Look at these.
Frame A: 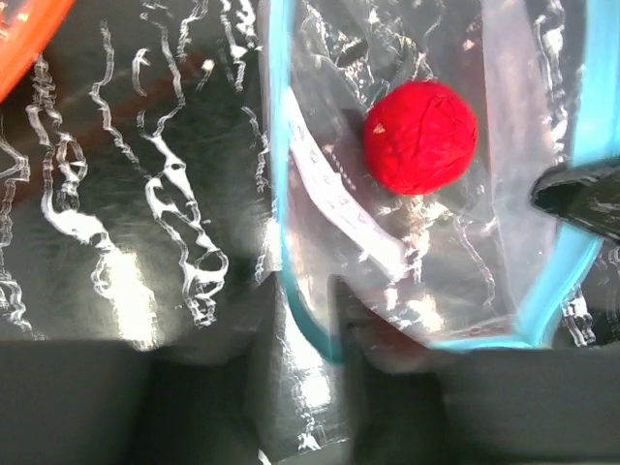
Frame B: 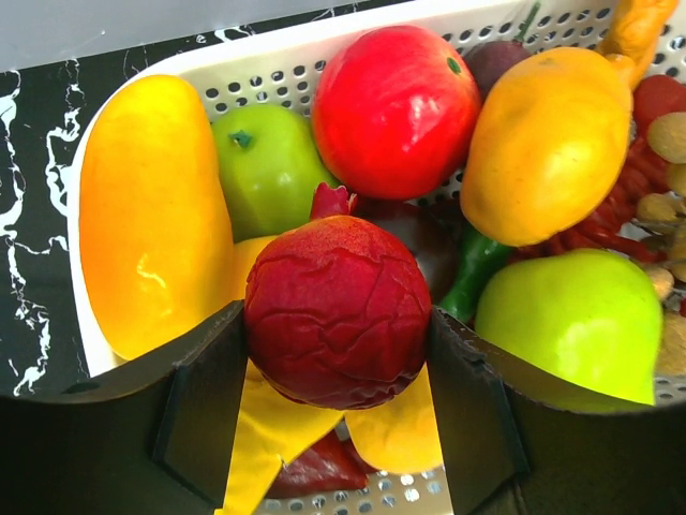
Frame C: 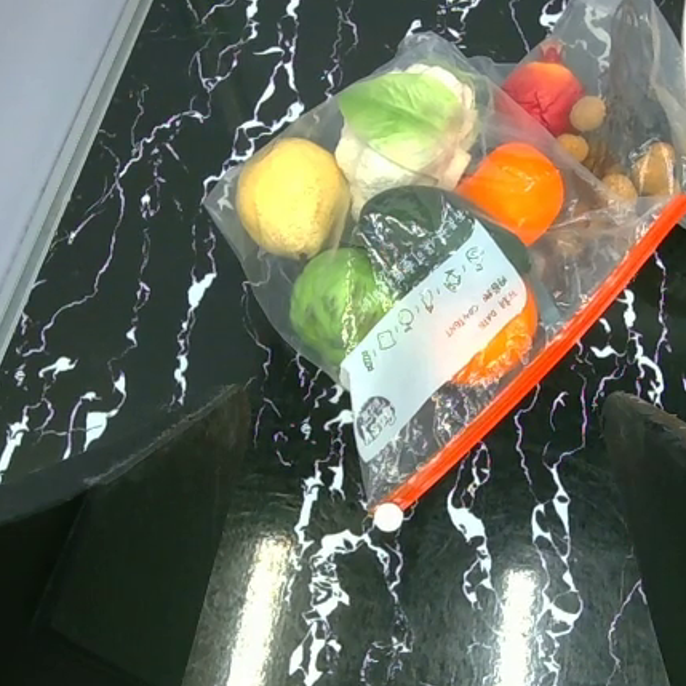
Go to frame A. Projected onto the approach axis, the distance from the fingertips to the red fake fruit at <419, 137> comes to 91 millimeters.
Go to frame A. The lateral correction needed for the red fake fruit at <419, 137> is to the right.
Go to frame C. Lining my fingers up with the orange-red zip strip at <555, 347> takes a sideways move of 72 millimeters to the right.
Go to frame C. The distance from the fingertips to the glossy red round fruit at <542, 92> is 330 millimeters.
